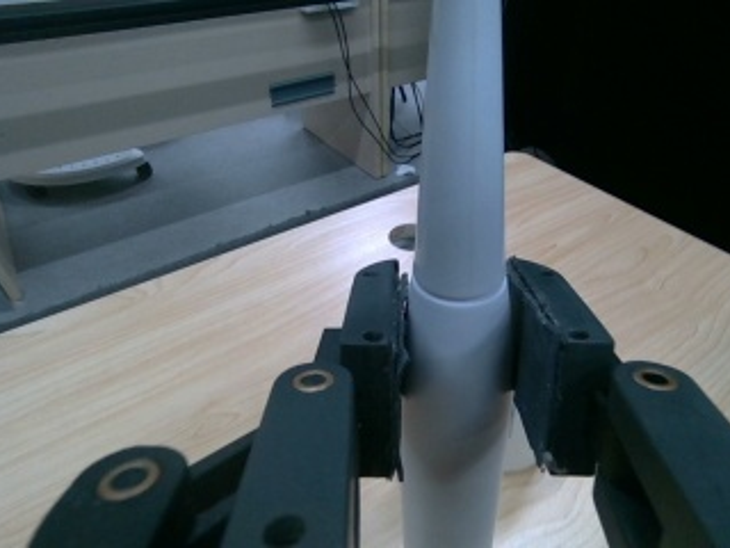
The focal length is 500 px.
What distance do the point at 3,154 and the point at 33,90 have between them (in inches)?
6.65

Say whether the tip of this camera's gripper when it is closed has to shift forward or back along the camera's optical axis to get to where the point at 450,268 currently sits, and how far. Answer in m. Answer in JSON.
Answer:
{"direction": "back", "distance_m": 0.027}

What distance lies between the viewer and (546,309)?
0.08m

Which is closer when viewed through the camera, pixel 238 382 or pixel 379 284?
pixel 379 284

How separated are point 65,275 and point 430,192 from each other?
5.301ft

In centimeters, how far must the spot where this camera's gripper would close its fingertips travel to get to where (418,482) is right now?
4.1

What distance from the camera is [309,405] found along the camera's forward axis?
0.07 m

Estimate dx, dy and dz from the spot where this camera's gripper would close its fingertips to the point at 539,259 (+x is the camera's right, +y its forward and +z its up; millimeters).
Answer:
(156, 370, 22)

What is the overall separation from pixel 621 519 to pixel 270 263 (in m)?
0.45

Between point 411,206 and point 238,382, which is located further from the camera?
point 411,206

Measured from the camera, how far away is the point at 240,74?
1394mm

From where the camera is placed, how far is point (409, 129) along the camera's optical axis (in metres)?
2.08

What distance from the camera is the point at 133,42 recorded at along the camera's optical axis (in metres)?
1.22

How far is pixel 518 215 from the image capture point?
1.787 ft

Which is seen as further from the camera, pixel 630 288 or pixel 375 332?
pixel 630 288

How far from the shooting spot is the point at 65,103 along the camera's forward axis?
1214mm

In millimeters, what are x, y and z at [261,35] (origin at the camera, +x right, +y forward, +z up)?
(-279, 1366, 648)

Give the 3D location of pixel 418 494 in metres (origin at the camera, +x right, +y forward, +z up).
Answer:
(0.013, 0.116, -0.052)

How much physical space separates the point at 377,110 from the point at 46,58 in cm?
93.0

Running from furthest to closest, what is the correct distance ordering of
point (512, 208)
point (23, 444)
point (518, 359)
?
point (512, 208), point (23, 444), point (518, 359)

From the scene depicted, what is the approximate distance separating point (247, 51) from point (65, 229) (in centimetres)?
82.6

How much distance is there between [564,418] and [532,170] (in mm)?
606

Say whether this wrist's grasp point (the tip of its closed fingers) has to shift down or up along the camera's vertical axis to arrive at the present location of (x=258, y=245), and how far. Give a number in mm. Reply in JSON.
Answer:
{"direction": "up", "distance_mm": 36}

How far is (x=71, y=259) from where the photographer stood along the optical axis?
151.0 centimetres

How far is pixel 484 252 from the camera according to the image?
8.5 cm

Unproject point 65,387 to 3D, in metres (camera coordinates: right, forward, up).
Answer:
(-0.221, 0.382, -0.084)

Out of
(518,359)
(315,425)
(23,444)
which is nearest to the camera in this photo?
(315,425)
